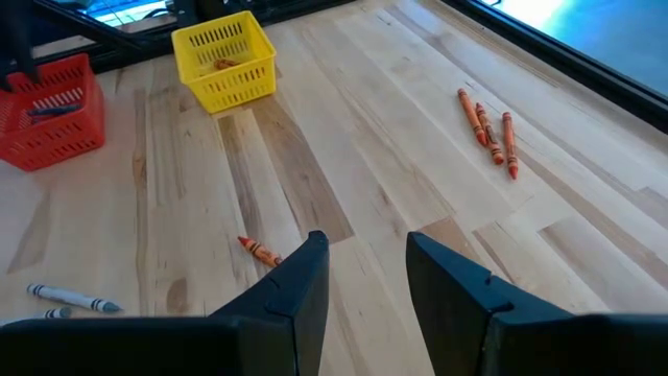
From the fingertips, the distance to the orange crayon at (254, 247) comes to 0.202 m.
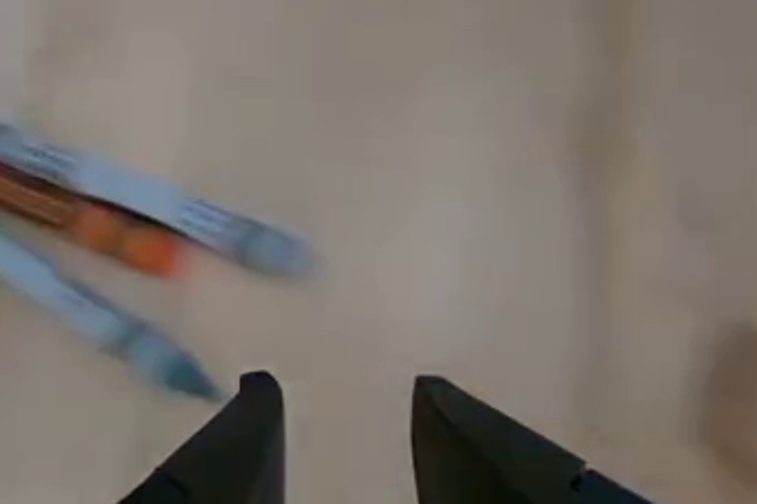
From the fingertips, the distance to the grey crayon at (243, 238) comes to 0.054 m.
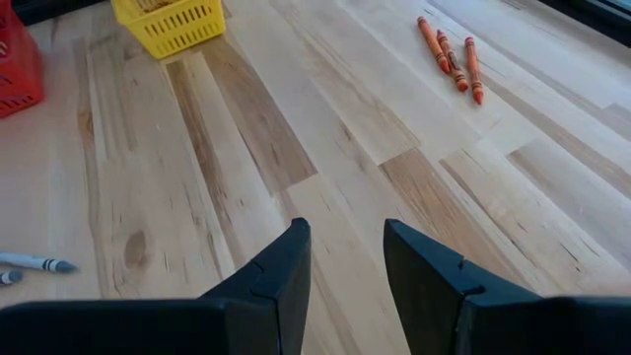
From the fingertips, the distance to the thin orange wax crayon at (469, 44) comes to 0.293 m.
